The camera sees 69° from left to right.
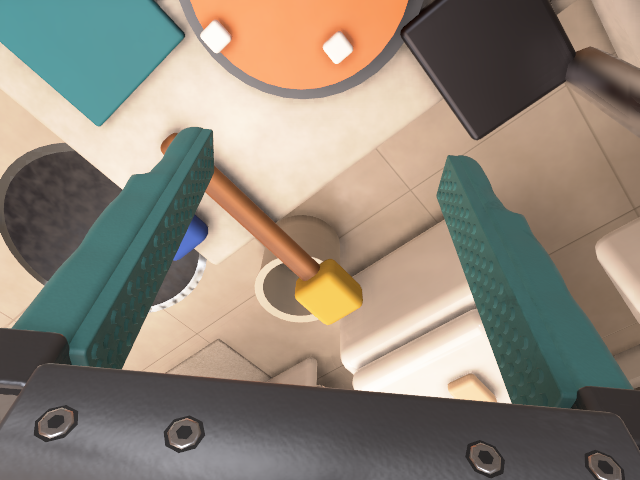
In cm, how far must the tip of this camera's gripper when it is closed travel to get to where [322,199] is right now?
130.5

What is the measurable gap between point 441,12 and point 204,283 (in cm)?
145.6

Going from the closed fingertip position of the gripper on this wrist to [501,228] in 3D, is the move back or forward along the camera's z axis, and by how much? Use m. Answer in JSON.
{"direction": "back", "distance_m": 0.043}

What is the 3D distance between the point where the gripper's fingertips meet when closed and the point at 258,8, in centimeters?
22.6

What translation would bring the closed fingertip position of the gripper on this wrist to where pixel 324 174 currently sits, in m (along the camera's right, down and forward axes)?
(0.001, -0.036, 0.281)

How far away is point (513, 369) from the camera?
0.324 ft

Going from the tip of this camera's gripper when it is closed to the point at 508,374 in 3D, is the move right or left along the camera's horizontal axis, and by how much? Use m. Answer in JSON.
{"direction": "right", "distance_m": 0.037}

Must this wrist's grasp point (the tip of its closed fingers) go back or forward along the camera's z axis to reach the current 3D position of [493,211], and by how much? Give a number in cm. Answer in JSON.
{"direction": "back", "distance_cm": 3.6}

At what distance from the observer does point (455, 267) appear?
1275 mm

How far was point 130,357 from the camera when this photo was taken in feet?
6.275

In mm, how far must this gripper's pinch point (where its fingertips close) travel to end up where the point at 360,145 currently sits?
272

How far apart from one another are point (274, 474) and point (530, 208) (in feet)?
5.147

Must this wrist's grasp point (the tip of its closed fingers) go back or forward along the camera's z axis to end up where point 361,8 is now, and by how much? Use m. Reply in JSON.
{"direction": "forward", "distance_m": 0.170}

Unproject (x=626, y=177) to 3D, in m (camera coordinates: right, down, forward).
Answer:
(0.919, -0.187, 1.398)

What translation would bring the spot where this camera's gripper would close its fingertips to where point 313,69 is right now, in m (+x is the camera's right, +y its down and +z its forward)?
(-0.008, -0.105, 0.195)

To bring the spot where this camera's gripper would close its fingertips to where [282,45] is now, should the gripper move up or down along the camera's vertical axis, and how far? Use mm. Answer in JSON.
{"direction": "up", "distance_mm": 119}

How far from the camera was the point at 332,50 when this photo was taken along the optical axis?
34.5 centimetres

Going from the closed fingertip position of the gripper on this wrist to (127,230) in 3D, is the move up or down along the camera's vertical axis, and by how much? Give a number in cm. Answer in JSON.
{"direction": "down", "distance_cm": 2.5}

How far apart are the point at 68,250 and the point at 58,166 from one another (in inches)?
12.81

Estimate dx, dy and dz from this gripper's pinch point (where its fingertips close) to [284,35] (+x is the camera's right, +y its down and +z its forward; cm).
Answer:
(-3.0, -12.5, 18.1)
